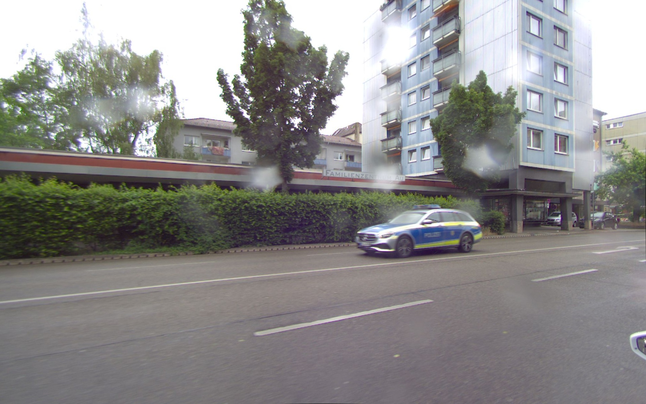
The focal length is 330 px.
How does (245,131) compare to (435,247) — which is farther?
(245,131)

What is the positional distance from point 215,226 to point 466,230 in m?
9.43

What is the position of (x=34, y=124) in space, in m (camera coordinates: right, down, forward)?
(-22.79, -6.00, 25.96)

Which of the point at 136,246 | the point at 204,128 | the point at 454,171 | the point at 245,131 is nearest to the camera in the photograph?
the point at 136,246

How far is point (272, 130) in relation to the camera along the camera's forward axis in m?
17.7

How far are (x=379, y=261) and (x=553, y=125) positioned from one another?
81.8 feet

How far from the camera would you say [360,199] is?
16.4 m

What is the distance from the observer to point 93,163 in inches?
595

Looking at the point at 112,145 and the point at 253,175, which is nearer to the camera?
the point at 253,175

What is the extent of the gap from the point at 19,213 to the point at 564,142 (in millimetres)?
33759

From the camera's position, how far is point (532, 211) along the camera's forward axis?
33072 mm

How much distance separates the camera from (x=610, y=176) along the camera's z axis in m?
35.2

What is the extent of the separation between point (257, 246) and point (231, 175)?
13.7 feet

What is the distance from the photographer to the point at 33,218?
10.1 metres

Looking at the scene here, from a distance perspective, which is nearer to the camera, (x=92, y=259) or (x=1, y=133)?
(x=92, y=259)

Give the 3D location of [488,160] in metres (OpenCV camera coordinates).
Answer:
(10.87, -2.79, 22.05)

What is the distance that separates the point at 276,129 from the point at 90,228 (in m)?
8.18

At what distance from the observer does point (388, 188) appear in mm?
21609

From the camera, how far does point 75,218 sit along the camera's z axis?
10605 mm

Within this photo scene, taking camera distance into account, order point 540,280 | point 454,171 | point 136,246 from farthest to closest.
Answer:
point 454,171 > point 136,246 > point 540,280

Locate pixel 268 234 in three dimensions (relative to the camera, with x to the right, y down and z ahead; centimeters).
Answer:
(-241, 121, 1409)

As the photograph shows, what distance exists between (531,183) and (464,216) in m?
23.8

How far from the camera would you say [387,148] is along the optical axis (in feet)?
115
